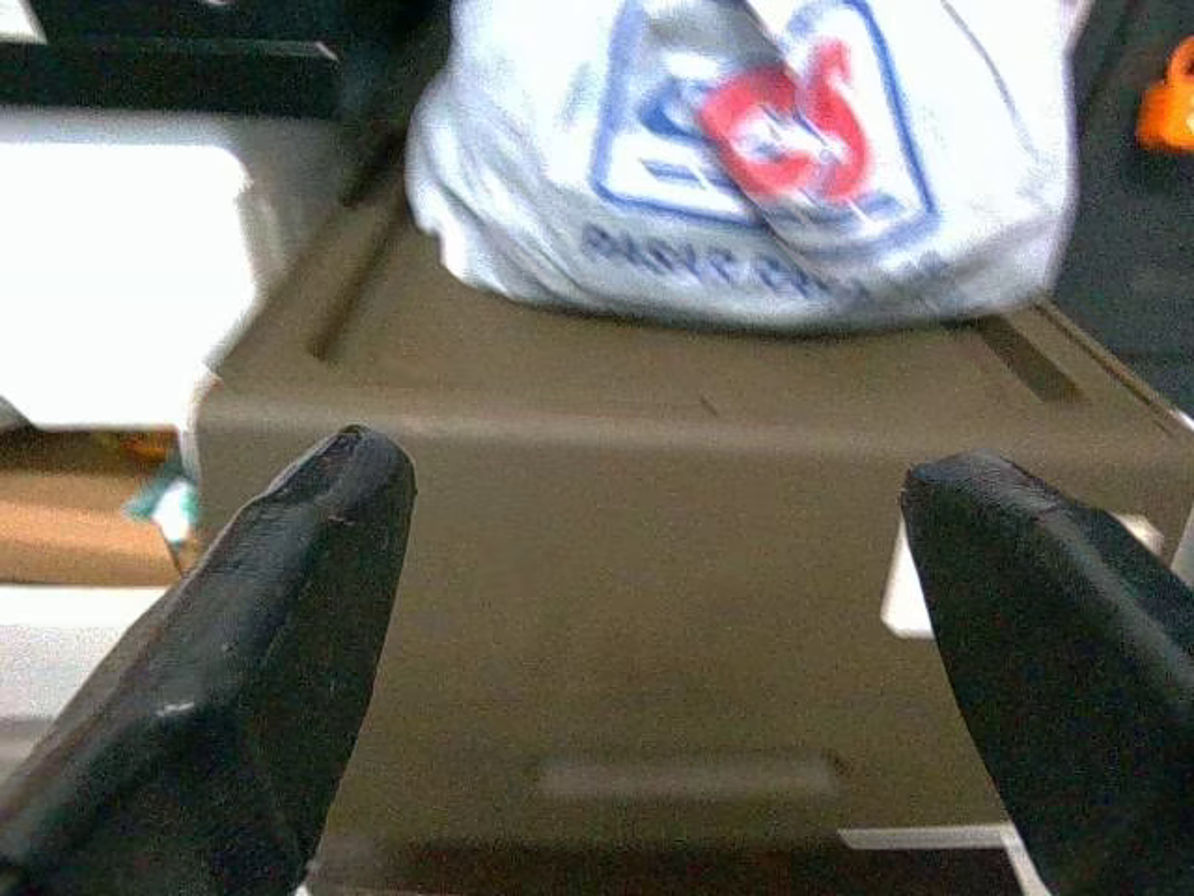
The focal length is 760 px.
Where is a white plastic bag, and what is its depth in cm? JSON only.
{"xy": [739, 163], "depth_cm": 30.3}
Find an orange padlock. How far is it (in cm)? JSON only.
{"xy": [1166, 111], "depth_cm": 59.9}
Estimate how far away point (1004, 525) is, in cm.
7.8
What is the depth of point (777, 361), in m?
0.344
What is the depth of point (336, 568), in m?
0.071
